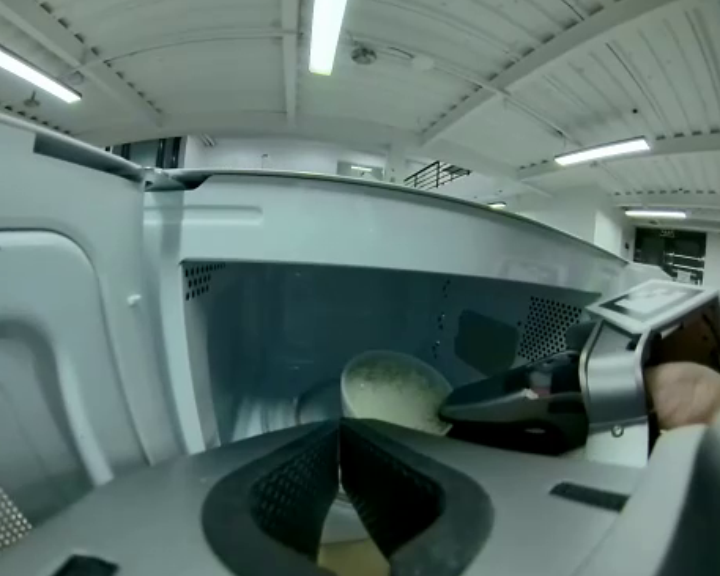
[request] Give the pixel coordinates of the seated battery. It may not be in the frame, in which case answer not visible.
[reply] not visible
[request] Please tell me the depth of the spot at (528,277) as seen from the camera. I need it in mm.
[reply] 119mm
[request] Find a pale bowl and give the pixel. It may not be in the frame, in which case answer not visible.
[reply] (388,389)
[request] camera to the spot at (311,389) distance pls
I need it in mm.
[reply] 295mm
